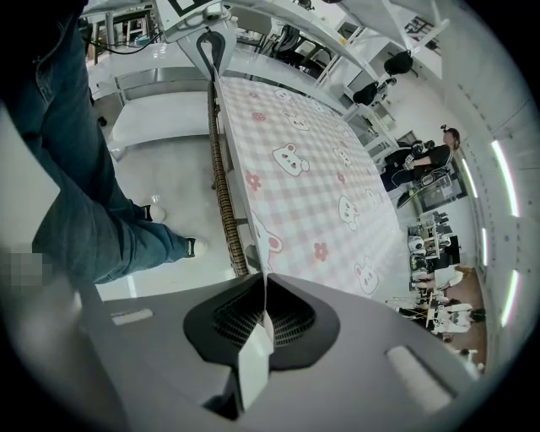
From the camera, how far is point column 360, row 261?
(A) 24 cm
(B) 37 cm
(C) 15 cm
(A) 24 cm
Could you check which is nearer to the camera, point column 283, row 246 or point column 306, row 206?
(A) point column 306, row 206
(B) point column 283, row 246
(B) point column 283, row 246
From where this photo was taken, how far away is point column 305, row 186?
(A) 25 cm
(B) 12 cm
(A) 25 cm
Which object has the greater depth, point column 308, row 271 or point column 206, row 245?
(A) point column 206, row 245
(B) point column 308, row 271
(A) point column 206, row 245
So how far away from us is point column 279, row 224 in this picture?
(A) 11 cm
(B) 20 cm
(B) 20 cm
